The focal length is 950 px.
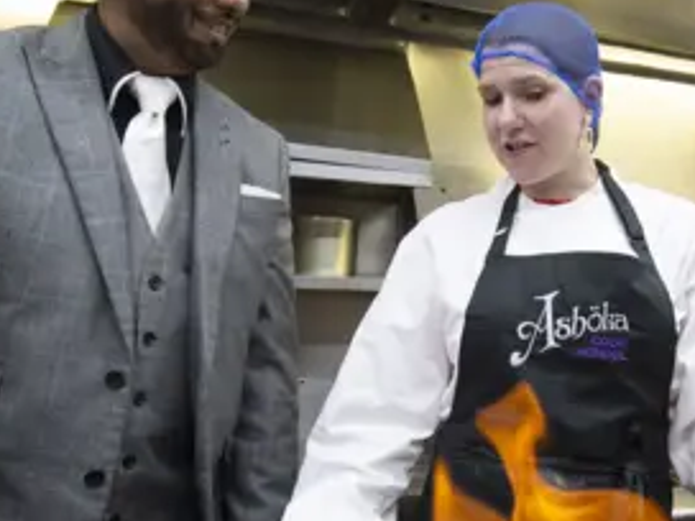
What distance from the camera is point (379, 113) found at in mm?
3026

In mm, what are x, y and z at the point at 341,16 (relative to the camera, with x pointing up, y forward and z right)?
(732, 3005, -9)

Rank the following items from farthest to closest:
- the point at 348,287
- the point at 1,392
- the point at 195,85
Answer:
the point at 348,287, the point at 195,85, the point at 1,392

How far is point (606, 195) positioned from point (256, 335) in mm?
657

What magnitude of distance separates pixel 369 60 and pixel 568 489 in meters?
1.89

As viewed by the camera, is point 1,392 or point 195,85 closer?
point 1,392

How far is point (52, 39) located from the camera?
160 centimetres

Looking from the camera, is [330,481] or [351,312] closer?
[330,481]

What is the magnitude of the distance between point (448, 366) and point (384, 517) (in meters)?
0.28

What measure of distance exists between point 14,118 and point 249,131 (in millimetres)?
381

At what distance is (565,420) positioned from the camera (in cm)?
149

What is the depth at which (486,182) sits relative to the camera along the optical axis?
3.18 meters

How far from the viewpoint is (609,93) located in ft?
11.1

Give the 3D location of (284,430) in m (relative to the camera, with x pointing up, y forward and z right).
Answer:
(-0.29, 1.60, -0.10)

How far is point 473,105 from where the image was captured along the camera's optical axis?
320cm

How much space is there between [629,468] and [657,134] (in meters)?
2.20

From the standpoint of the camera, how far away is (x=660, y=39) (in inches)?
124

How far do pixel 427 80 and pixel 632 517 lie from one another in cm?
196

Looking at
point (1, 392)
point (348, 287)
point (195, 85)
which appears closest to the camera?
point (1, 392)

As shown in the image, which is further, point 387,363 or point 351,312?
point 351,312

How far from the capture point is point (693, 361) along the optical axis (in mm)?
1501

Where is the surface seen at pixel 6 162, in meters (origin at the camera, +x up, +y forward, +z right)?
(0.14, 1.46, -0.48)

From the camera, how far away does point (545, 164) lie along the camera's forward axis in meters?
1.58
